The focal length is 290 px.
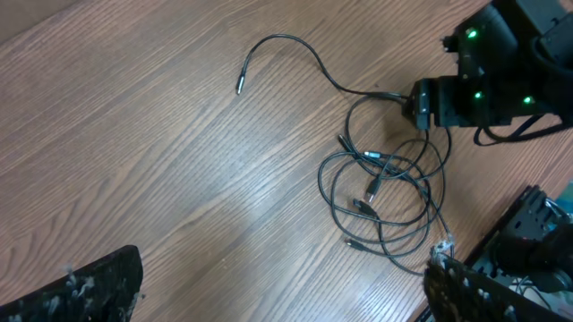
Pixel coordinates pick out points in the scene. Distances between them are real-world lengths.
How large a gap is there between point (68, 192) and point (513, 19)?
568 mm

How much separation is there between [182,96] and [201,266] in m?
0.266

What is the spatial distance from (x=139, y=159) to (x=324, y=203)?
296mm

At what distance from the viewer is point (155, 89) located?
45.7 cm

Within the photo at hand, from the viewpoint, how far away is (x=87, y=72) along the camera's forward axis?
0.443 meters

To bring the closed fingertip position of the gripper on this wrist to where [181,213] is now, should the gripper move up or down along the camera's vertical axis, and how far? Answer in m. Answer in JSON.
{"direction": "down", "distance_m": 0.044}

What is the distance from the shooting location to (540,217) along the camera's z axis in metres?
0.518

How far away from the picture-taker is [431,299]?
0.092m

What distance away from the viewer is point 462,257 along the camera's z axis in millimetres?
505

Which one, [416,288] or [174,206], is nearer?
[174,206]

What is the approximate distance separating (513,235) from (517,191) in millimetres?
104

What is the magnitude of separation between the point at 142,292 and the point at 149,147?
21.2 cm

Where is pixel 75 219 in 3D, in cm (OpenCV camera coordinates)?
(-30.1, 8.3, 41.0)

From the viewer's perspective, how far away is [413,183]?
1.670 ft

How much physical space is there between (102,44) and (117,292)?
1.624 ft

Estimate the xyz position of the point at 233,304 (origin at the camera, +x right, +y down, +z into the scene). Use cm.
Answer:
(-8.0, 21.2, 42.9)

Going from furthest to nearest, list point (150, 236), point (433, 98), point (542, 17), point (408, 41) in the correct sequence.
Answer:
point (408, 41) → point (150, 236) → point (433, 98) → point (542, 17)

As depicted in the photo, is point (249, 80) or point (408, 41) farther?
point (408, 41)

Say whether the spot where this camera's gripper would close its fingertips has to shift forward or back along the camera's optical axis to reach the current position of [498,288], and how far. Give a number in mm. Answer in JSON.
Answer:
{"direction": "back", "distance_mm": 27}

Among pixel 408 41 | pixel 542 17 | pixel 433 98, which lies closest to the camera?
pixel 542 17

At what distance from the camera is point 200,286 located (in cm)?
42.5

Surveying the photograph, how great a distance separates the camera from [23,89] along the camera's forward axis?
424 mm

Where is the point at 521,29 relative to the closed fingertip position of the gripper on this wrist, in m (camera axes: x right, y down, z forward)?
(0.211, -0.152, 0.163)

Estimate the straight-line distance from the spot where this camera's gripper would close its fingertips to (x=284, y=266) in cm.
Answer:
37.8

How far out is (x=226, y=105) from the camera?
47.3 cm

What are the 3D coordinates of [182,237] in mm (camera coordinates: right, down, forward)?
(-156, 113, 431)

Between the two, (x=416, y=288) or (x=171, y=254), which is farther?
(x=416, y=288)
